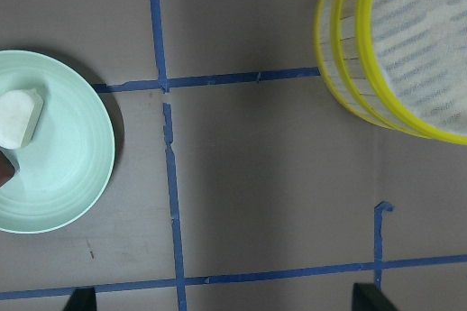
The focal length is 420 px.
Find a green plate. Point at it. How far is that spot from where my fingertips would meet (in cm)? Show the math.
Where the fingertips would meet: pixel (221, 297), depth ≈ 16.0 cm
Green plate: pixel (65, 166), depth ≈ 47.7 cm
Ahead = object depth − fingertip depth = 47.7 − 16.0 = 31.7 cm
Right of the fingertips ≈ -15.4 cm
Down from the fingertips ≈ -3.6 cm
Total distance = √(ahead² + right² + down²) = √(31.7² + (-15.4)² + (-3.6)²) = 35.4 cm
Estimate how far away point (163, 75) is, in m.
0.465
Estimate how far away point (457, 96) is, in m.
0.382
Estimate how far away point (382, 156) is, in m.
0.485
